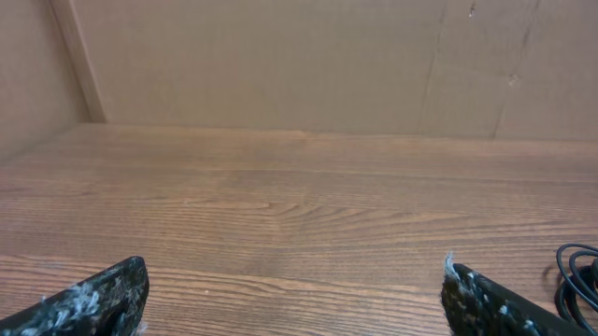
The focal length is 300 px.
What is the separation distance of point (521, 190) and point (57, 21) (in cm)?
86.6

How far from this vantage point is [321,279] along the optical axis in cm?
30.0

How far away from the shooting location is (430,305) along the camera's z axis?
0.273 metres

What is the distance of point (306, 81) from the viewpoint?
0.584 m

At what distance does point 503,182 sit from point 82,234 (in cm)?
57.2

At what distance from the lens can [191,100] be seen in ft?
2.067

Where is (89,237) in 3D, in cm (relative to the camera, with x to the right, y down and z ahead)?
(-24.7, 8.1, 35.2)

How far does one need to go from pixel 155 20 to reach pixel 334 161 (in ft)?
1.394

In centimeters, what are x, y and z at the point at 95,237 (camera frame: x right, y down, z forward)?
(-23.9, 8.1, 35.2)

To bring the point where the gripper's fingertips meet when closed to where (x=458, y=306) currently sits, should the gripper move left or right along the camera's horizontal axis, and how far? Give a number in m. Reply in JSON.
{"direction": "right", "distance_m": 0.047}

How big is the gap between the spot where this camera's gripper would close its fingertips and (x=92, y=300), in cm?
5.4

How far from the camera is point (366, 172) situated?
0.476 meters

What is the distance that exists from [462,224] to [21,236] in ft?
1.727

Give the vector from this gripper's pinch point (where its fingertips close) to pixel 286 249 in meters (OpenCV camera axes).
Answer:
(-0.014, 0.056, 0.240)

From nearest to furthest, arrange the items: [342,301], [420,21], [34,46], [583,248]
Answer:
[342,301] → [583,248] → [420,21] → [34,46]

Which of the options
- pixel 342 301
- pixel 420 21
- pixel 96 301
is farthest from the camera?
pixel 420 21

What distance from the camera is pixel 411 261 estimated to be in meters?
0.318

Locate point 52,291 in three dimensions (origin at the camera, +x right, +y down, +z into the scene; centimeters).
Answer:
(-23.7, 11.8, 28.9)

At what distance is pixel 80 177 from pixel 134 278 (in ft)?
1.580

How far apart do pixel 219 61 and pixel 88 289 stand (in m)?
0.576

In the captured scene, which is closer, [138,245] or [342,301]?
[342,301]

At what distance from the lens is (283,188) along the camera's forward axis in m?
0.441

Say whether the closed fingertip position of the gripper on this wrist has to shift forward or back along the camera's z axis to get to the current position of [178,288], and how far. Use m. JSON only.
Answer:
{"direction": "forward", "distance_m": 0.196}

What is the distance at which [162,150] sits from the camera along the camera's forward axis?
0.547 m

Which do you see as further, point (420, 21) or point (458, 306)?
point (420, 21)

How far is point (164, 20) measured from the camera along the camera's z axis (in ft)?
1.836
